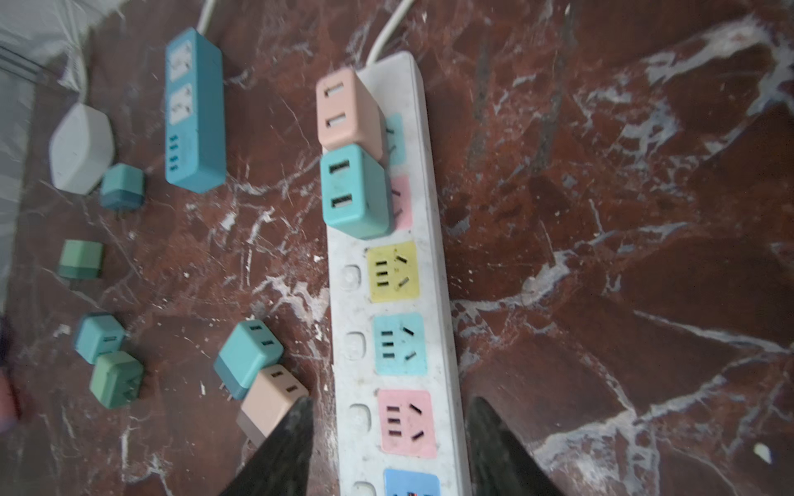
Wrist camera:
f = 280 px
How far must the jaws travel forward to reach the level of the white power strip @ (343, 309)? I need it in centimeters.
Close to 9.2cm.

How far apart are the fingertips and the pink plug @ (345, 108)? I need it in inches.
About 5.4in.

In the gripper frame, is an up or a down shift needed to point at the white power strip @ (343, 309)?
The gripper should go down.

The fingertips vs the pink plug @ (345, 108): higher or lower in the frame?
In the frame, the fingertips appear lower than the pink plug @ (345, 108).

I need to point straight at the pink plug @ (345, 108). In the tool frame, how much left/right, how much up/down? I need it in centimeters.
It's 2.0cm left and 8.3cm up in the gripper's frame.

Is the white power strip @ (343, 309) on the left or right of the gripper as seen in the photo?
Left!

